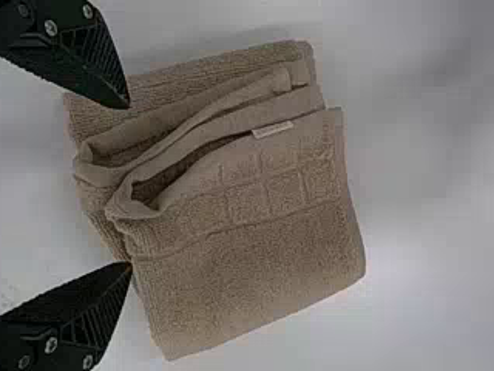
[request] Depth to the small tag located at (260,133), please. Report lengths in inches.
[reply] 8.8 in
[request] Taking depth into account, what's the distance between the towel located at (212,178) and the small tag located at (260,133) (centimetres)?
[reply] 4.4 cm
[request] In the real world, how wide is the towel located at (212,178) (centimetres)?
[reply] 18.4 cm
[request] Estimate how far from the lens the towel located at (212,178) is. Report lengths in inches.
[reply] 9.0 in
